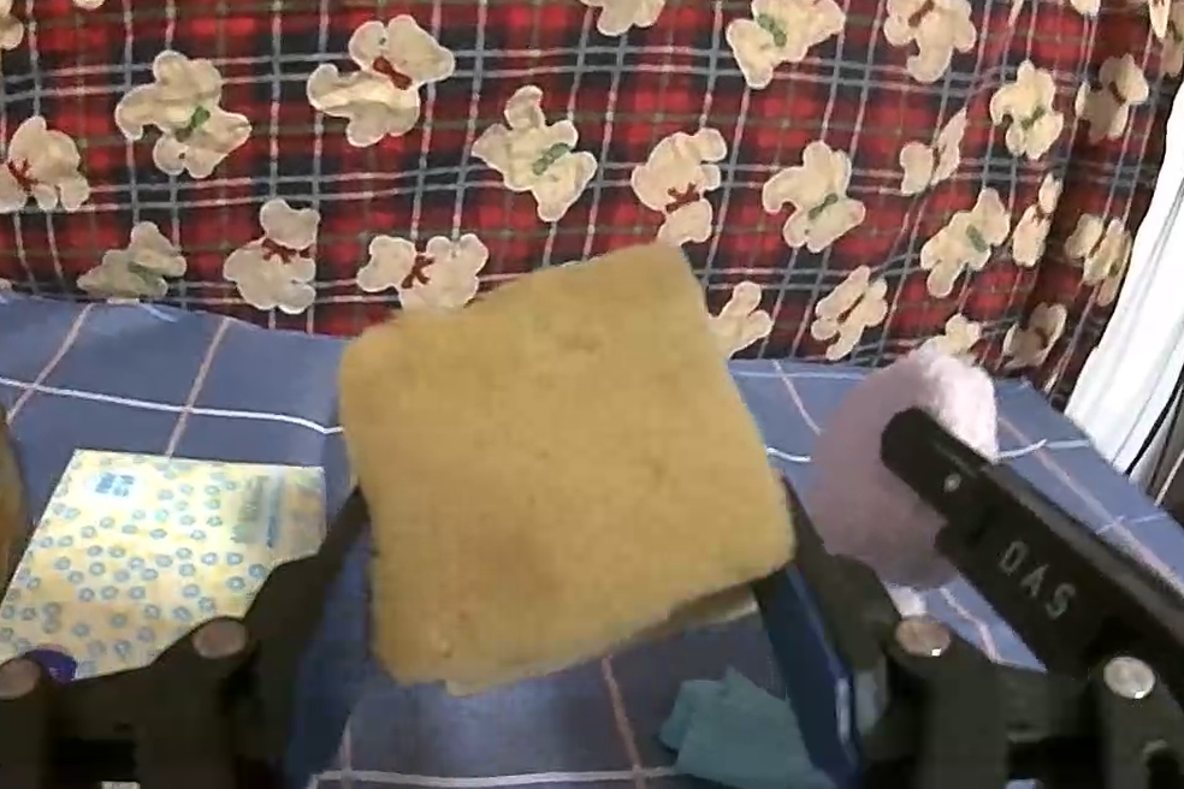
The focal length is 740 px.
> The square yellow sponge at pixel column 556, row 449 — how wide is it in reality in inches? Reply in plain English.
Approximately 2.2in.
